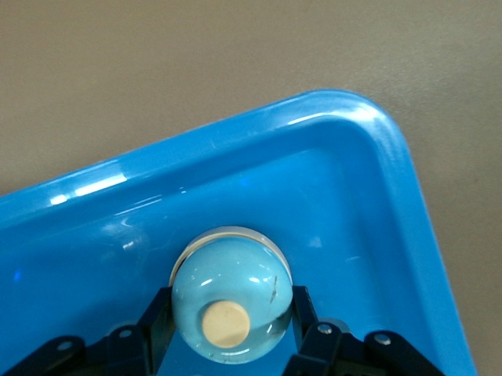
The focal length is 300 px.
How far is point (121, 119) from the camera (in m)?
0.168
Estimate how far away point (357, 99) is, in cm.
13.1
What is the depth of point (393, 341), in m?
0.102
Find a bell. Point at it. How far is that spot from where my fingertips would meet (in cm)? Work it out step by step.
Where the fingertips would meet: at (232, 299), depth ≈ 16.4 cm
Bell: at (230, 302), depth ≈ 12.2 cm
Forward = object depth − fingertip depth = 12.2 − 16.4 = -4.2 cm
Right of the fingertips ≈ 0.2 cm
Down from the fingertips ≈ -1.4 cm
Straight-line distance = √(forward² + right² + down²) = √((-4.2)² + 0.2² + (-1.4)²) = 4.4 cm
